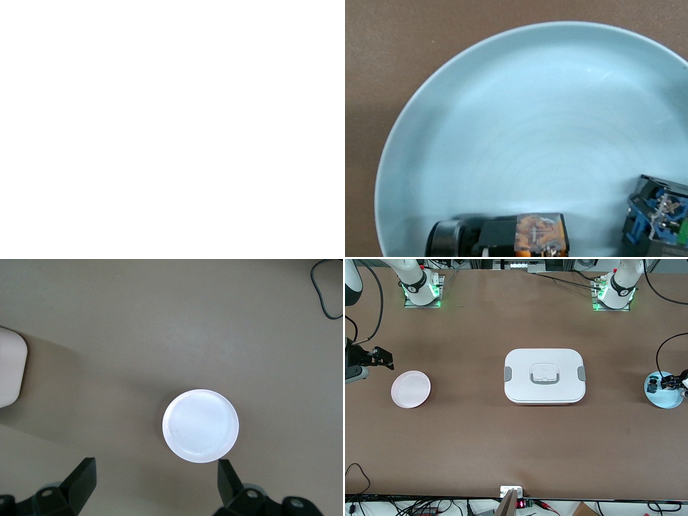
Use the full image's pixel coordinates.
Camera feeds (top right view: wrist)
pixel [397, 133] depth from viewpoint: 5.7in.
depth reading for the light blue plate located at [567, 129]: 6.4in.
depth at pixel [535, 198]: 6.6in.
the light blue plate located at [567, 129] to pixel [535, 198] straight line: 1.6in.
pixel [545, 247] camera range: 5.3in.
3D dist pixel [608, 13] to pixel [368, 157]: 5.7in.
pixel [368, 157] z distance from camera: 6.6in.
pixel [608, 13] z-depth: 6.1in.
